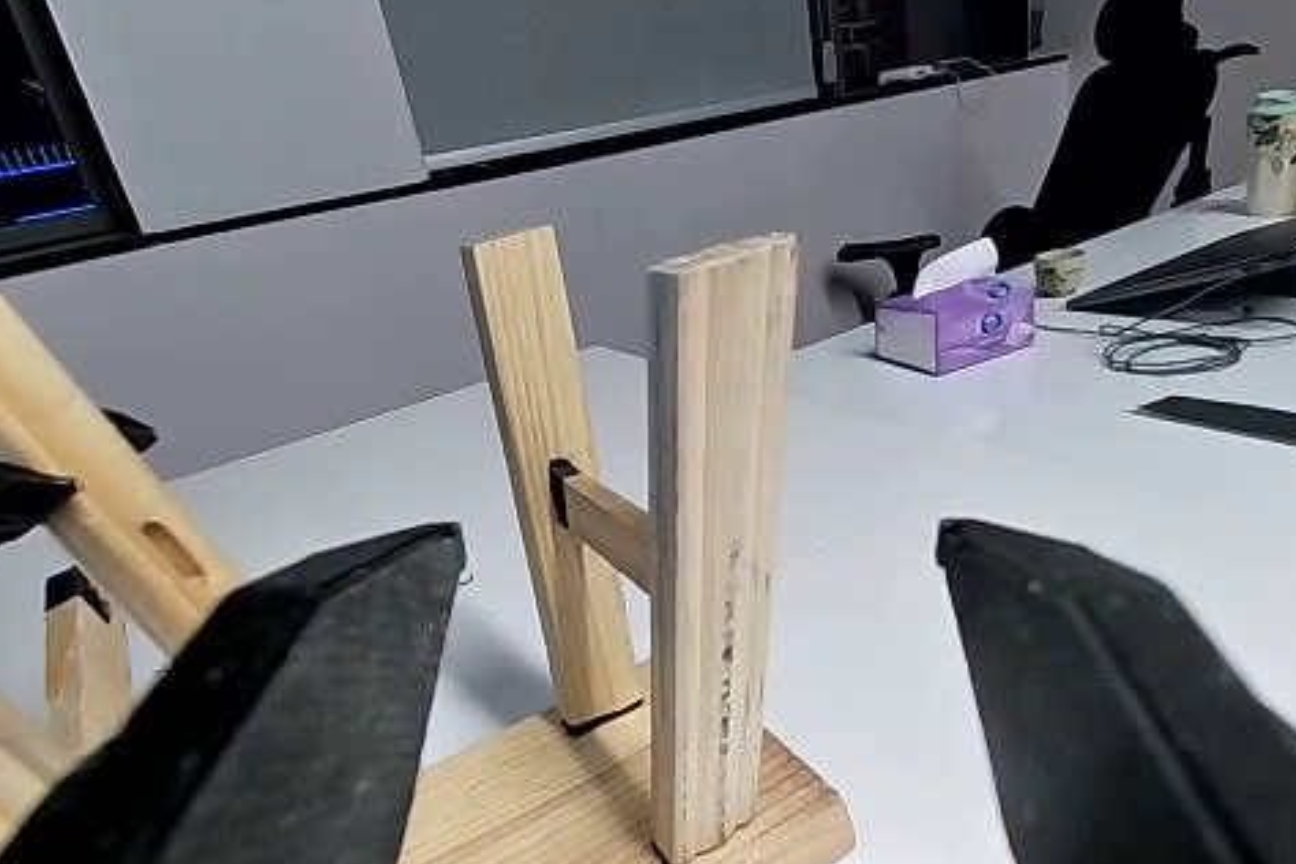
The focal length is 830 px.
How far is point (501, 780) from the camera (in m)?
0.313
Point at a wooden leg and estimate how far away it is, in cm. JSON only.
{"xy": [723, 299], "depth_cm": 17.7}
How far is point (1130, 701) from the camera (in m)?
0.061
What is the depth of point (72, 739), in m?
0.226
